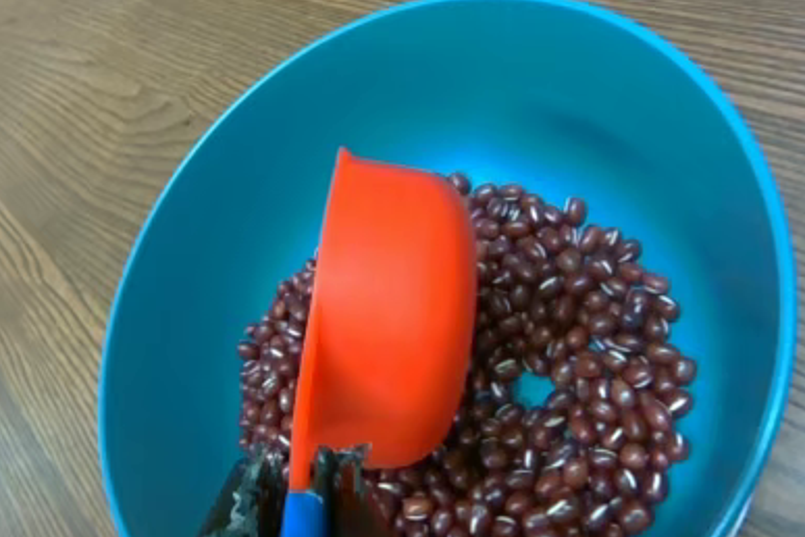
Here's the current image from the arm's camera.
**In this picture, the blue bowl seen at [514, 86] is left of the gripper or right?
[a] right [b] left**
[a] right

**The blue handle within 0.01 meters of the fingers' ends?
[a] Yes [b] No**
[b] No

**so is the orange scoop left of the tool tip or what
[a] Yes [b] No**
[b] No

**How far away along the pointing direction is the orange scoop from the gripper fingertips?
[a] 0.036 meters [b] 0.056 meters [c] 0.023 meters [d] 0.086 meters**
[c] 0.023 meters

**From the camera, how far is the blue bowl?
[a] 0.438 meters [b] 0.189 meters [c] 0.288 meters**
[b] 0.189 meters

